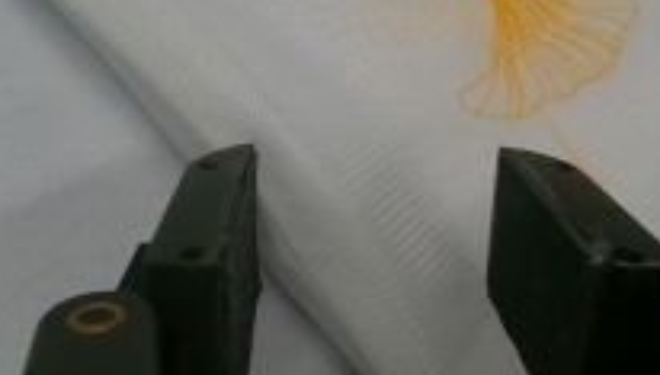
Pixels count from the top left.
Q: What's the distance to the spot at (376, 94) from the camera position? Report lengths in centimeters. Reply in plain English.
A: The spot at (376, 94) has a depth from the camera of 13 centimeters.
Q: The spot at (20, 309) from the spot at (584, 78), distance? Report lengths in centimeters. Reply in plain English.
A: The distance of the spot at (20, 309) from the spot at (584, 78) is about 11 centimeters.
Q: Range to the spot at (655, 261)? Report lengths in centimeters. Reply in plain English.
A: In camera coordinates, the spot at (655, 261) has a depth of 7 centimeters.
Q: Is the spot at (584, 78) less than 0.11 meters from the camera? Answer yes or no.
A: No
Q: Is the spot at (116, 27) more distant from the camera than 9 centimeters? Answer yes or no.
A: Yes
